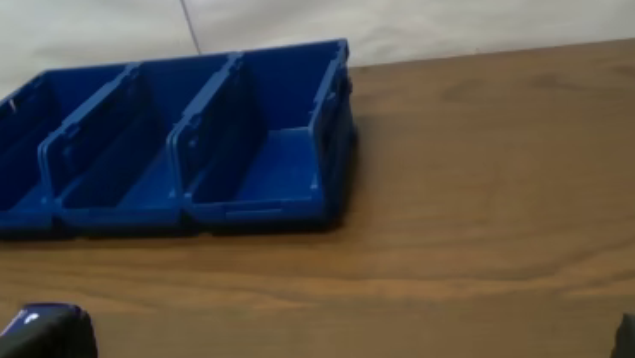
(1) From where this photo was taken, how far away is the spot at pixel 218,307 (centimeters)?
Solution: I'd say 35.3 cm.
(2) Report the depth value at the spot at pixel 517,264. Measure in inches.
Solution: Depth: 13.0 in.
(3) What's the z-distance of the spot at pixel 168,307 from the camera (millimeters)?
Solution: It's about 362 mm away.
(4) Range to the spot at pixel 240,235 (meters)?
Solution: That's 0.406 m.
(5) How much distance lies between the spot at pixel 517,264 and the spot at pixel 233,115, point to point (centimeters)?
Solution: ~24.5 cm
